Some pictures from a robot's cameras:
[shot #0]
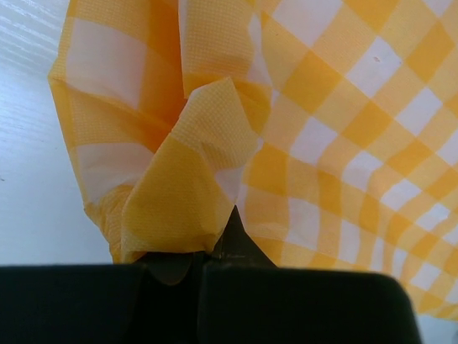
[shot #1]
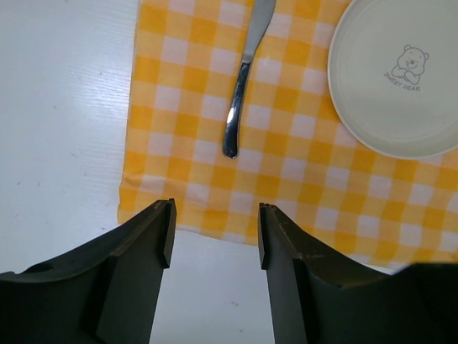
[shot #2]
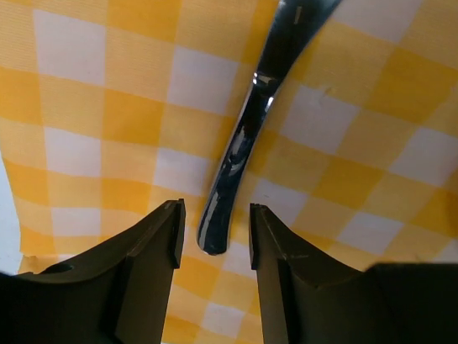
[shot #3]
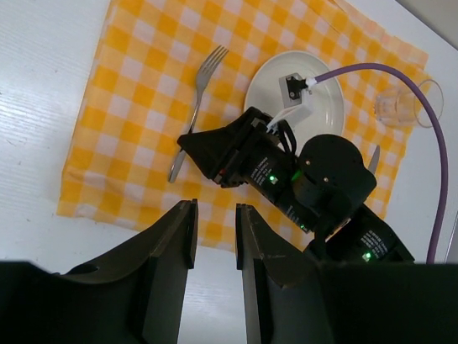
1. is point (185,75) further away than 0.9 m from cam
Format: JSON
{"value": false}
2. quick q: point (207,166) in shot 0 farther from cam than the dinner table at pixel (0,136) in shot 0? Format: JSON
{"value": false}
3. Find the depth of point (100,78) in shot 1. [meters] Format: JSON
{"value_m": 0.361}
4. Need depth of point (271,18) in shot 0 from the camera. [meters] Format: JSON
{"value_m": 0.147}
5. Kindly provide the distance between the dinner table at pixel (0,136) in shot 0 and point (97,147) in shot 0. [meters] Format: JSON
{"value_m": 0.056}
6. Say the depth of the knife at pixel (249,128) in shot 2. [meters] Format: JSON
{"value_m": 0.144}
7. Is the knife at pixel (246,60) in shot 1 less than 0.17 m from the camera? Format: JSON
{"value": false}
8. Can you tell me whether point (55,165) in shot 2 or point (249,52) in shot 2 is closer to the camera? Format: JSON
{"value": "point (249,52) in shot 2"}
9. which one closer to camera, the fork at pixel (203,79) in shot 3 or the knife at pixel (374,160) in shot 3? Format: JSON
{"value": "fork"}
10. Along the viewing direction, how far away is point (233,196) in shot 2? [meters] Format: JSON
{"value_m": 0.168}
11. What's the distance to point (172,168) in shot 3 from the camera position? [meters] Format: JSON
{"value_m": 0.457}
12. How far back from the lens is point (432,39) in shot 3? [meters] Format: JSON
{"value_m": 0.682}
